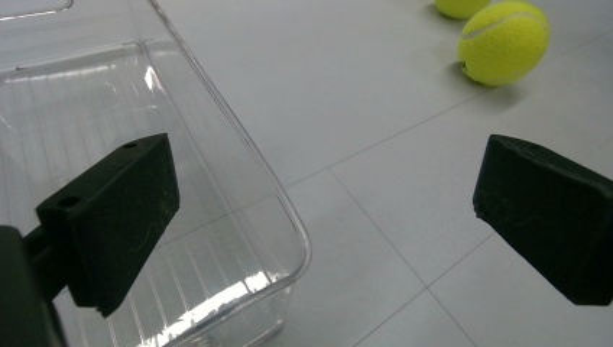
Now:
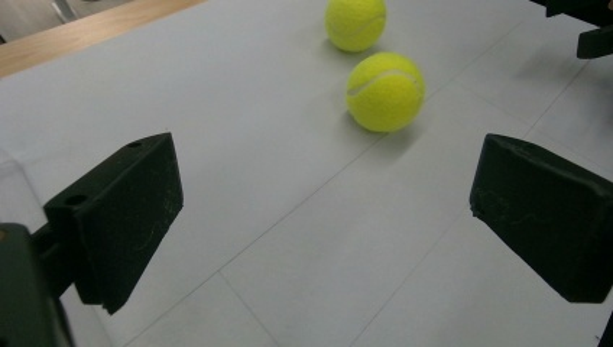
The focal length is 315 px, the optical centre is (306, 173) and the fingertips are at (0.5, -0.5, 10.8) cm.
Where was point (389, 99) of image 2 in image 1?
[516, 40]
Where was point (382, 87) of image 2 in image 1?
[510, 28]
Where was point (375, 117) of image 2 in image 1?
[492, 61]
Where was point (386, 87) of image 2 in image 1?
[515, 28]
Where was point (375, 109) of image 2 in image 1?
[496, 50]
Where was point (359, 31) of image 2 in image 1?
out of view
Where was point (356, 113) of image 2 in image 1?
[470, 57]
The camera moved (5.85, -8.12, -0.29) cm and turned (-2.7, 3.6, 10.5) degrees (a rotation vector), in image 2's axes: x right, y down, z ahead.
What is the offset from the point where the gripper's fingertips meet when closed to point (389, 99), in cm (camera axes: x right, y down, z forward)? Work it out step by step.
Match in image 1: (516, 40)
Lens distortion: small
Corrected for the turn = (516, 40) rotated by (2.7, -3.6, -10.5) degrees = (465, -7)
Parallax in y = -7 − 99 = -106 px
Pixels from centre = -7 − 173 = -180 px
Depth = (focal length × move down − pixels from centre × move ahead) ÷ parallax = (315 × (-8.12) − (-180) × (-0.29)) ÷ (-106) = (-2557.8 − 52.2) ÷ (-106) = -2610 ÷ (-106) = 24.6 cm
Right of the camera = (x − centre x) × depth ÷ focal length = (389 − 306) × 24.6 ÷ 315 = 6.5 cm
Down from the camera = (y − centre y) × depth ÷ focal length = (99 − 173) × 24.6 ÷ 315 = -5.8 cm
Offset = (right, down, depth) − fingertips = (6.5, -5.8, 24.6) − (0.5, -0.5, 10.8) = (6.0, -5.3, 13.8) cm
If I closed now, would that point be between the fingertips? no
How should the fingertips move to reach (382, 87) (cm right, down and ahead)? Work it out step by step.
Match in image 1: (510, 28)
Lens distortion: small
Corrected for the turn = (510, 28) rotated by (2.7, -3.6, -10.5) degrees = (457, -18)
Parallax in y = -18 − 87 = -105 px
Pixels from centre = -18 − 173 = -191 px
Depth = (focal length × move down − pixels from centre × move ahead) ÷ parallax = (315 × (-8.12) − (-191) × (-0.29)) ÷ (-105) = (-2557.8 − 55.39) ÷ (-105) = -2613.19 ÷ (-105) = 24.9 cm
Right of the camera = (x − centre x) × depth ÷ focal length = (382 − 306) × 24.9 ÷ 315 = 6.0 cm
Down from the camera = (y − centre y) × depth ÷ focal length = (87 − 173) × 24.9 ÷ 315 = -6.8 cm
Offset = (right, down, depth) − fingertips = (6.0, -6.8, 24.9) − (0.5, -0.5, 10.8) = (5.5, -6.3, 14.1) cm
If I closed now, would that point be between the fingertips? no
